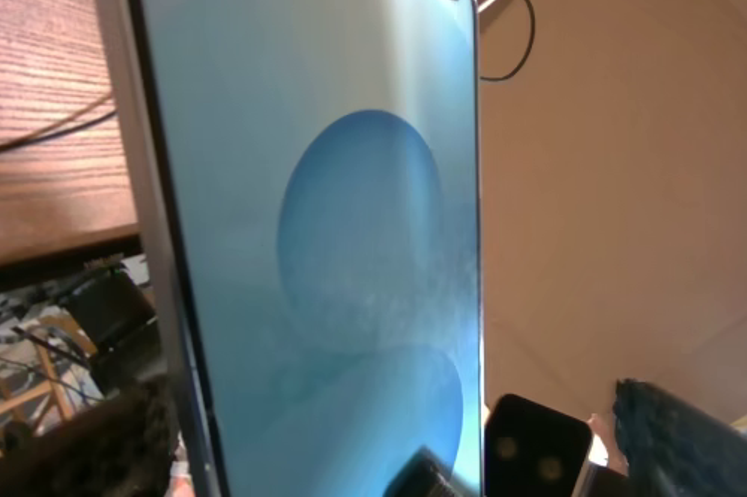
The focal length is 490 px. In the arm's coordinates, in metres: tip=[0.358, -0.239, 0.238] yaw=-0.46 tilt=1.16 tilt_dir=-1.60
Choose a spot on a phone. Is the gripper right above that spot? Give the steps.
Phone: pixel (318, 229)
Spot straight below the gripper: (402, 401)
Offset right in the picture: about 0.012 m, ignoring height (the point only appears left of the landing spot because of the viewpoint)
Offset up in the picture: about 0.025 m
Picture right, in the arm's axes = (cos(yaw), sin(yaw)) = (cos(-0.46), sin(-0.46)) = (0.896, -0.444)
Picture up, in the arm's axes = (-sin(yaw), cos(yaw)) = (0.444, 0.896)
Move = offset right * picture right + offset up * picture up = 0.012 * (0.896, -0.444) + 0.025 * (0.444, 0.896) = (0.022, 0.017) m
Target = tip + move = (0.358, -0.239) + (0.022, 0.017) = (0.380, -0.222) m
Length of the move = sqrt(0.022^2 + 0.017^2) = 0.028 m
Lined up (within 0.02 m)? 0.028 >= 0.02, so no
